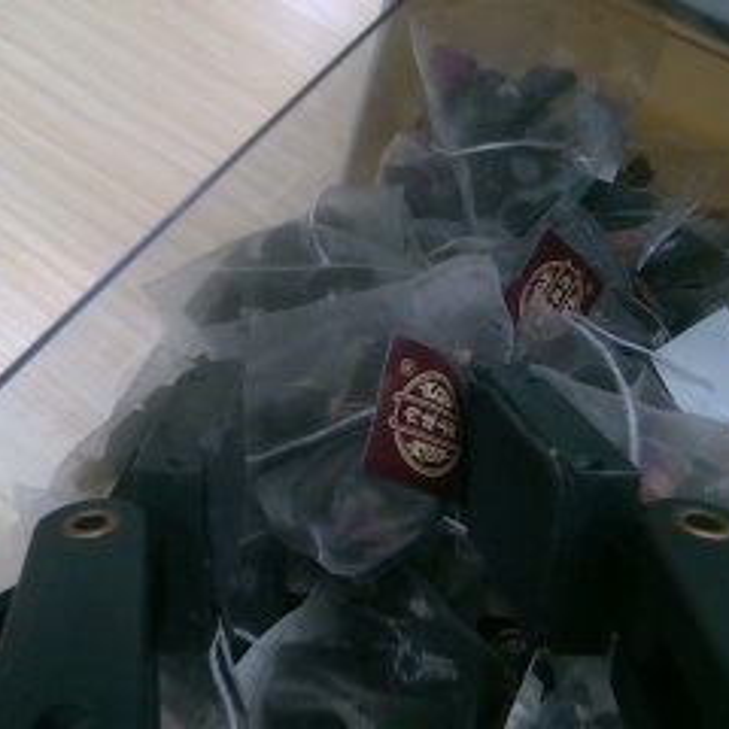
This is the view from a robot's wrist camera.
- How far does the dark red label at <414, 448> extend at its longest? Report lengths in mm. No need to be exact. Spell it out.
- Eighteen millimetres.
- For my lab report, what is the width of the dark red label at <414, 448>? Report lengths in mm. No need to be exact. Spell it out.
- Eleven millimetres.
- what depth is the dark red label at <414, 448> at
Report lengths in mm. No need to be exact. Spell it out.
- Eighty-six millimetres.
